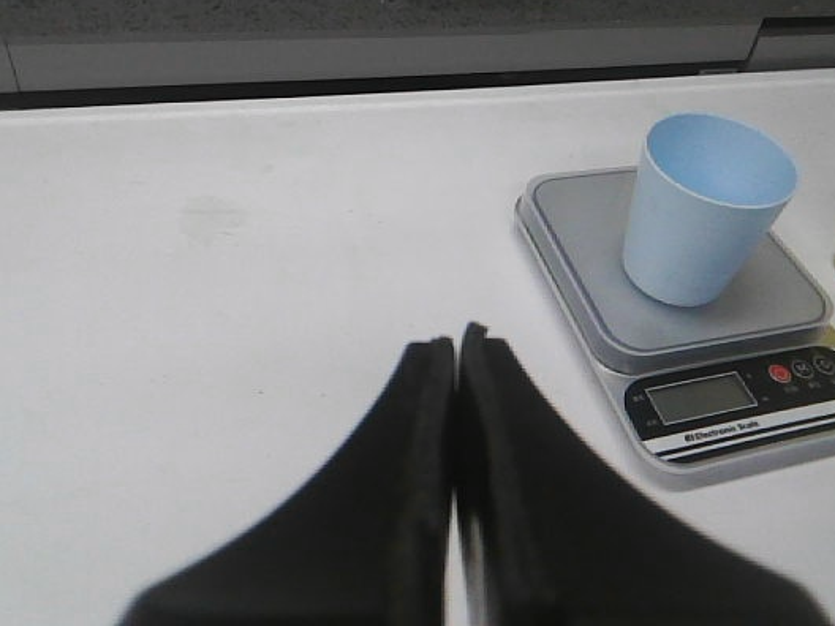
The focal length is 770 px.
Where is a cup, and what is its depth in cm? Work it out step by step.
Pixel: (715, 182)
Edges: (636, 284), (747, 125)
Span in the image = √((747 − 636)² + (284 − 125)²) = 194 px
True span ≈ 10.1 cm
Depth = focal length × true span / span in the image = 770 × 10.1 / 194 = 40.1 cm
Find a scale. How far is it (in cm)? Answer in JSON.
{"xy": [744, 377], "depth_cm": 40.4}
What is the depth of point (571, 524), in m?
0.07
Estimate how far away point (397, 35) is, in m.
0.58
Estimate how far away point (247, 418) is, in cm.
37.9
